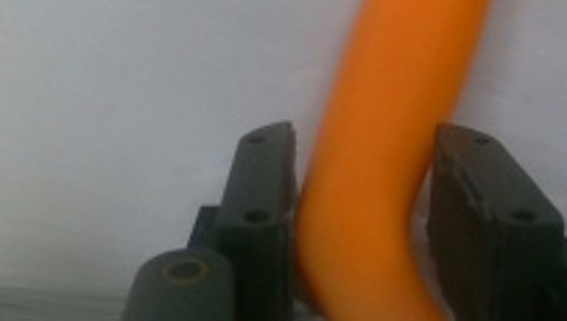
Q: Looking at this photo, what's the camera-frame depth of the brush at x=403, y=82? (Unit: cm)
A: 9.3
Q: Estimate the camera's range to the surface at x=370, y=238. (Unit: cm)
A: 8.5
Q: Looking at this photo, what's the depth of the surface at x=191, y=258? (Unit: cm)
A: 7.1
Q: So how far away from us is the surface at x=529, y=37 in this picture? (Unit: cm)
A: 12.8
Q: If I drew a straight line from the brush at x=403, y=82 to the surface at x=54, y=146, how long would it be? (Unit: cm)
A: 7.0
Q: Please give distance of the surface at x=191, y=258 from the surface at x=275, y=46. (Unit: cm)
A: 6.9
